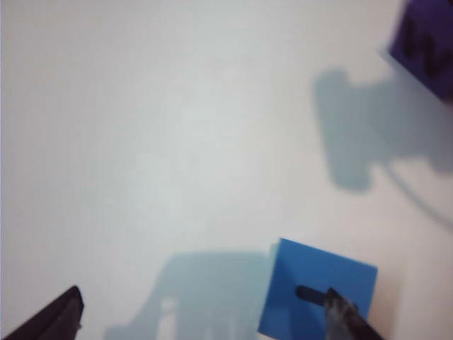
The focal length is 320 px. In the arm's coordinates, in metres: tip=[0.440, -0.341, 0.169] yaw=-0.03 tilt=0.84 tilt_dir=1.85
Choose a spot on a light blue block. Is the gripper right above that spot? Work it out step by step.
Light blue block: at (318, 290)
Where the gripper would land: (262, 285)
Error right in the picture ≈ 0.029 m
Error up in the picture ≈ -0.001 m
Picture right, in the arm's axes = (cos(yaw), sin(yaw)) = (cos(-0.03), sin(-0.03)) = (1.000, -0.030)
Picture up, in the arm's axes = (-sin(yaw), cos(yaw)) = (0.030, 1.000)
Move = error right × picture right + error up × picture up = 0.029 × (1.000, -0.030) + (-0.001) × (0.030, 1.000) = (0.029, -0.002) m
New position = tip + move = (0.440, -0.341) + (0.029, -0.002) = (0.469, -0.343) m
Length of the move = √(0.029² + (-0.002)²) = 0.029 m
Lined up (within 0.02 m)? 0.029 ≥ 0.02, so no
